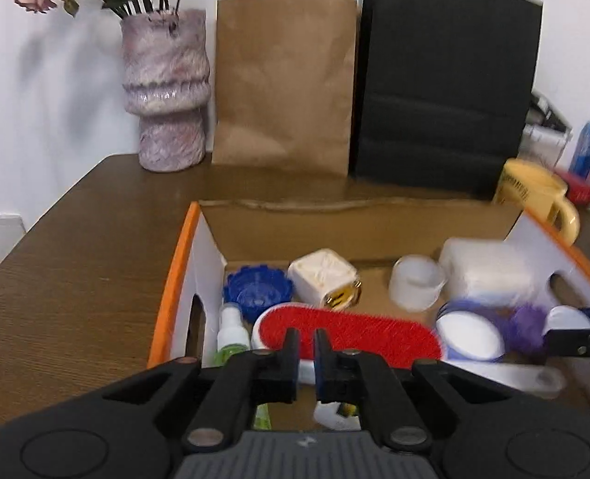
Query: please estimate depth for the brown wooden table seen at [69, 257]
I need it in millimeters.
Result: 315 millimeters
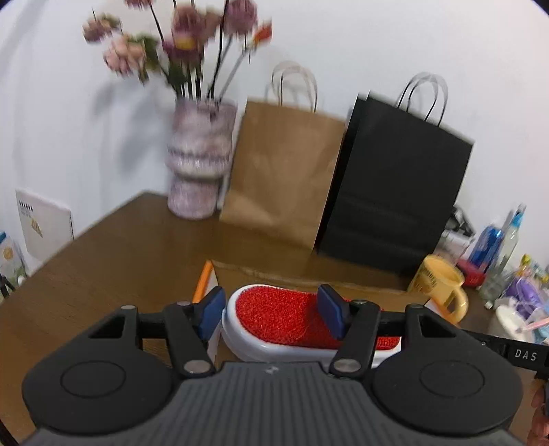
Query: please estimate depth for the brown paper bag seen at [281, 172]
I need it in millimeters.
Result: 489 millimeters
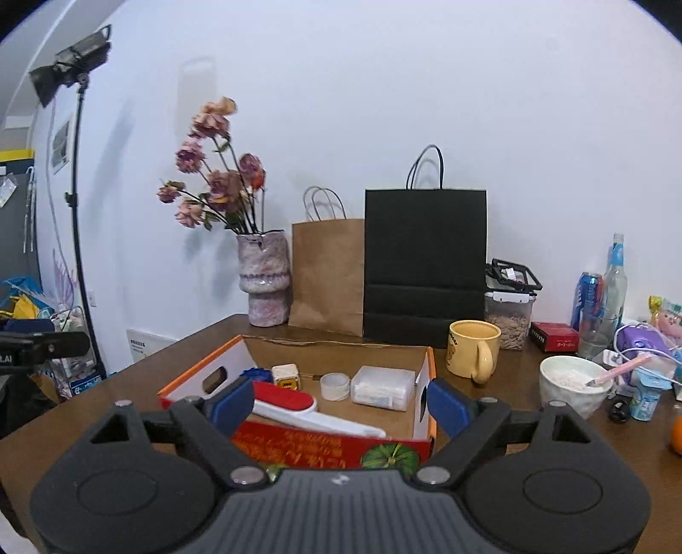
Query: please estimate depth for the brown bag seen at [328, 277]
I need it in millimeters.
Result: 736 millimeters
